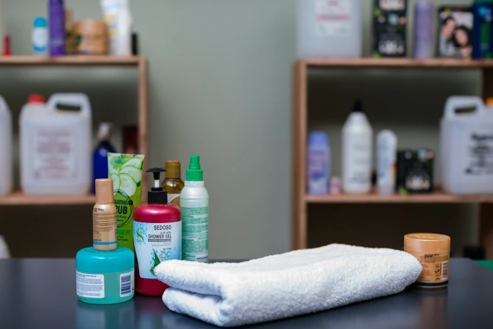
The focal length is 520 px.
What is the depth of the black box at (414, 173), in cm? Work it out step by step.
Opposite edges: (414, 150), (414, 193)
Physical size ≈ 15.7 cm
Size in pixels = 193 - 150 = 43 px
Depth = focal length · physical size / size in pixels = 520 · 15.7 / 43 = 189.9 cm
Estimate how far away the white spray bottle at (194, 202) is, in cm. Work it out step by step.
Opposite edges: (194, 154), (194, 261)
Physical size ≈ 15.4 cm
Size in pixels = 261 - 154 = 107 px
Depth = focal length · physical size / size in pixels = 520 · 15.4 / 107 = 74.8 cm
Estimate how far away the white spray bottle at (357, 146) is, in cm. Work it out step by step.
Opposite edges: (357, 99), (357, 193)
Physical size ≈ 33.9 cm
Size in pixels = 193 - 99 = 94 px
Depth = focal length · physical size / size in pixels = 520 · 33.9 / 94 = 187.5 cm
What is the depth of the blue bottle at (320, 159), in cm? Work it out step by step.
Opposite edges: (318, 131), (318, 194)
Physical size ≈ 22.9 cm
Size in pixels = 194 - 131 = 63 px
Depth = focal length · physical size / size in pixels = 520 · 22.9 / 63 = 189.0 cm
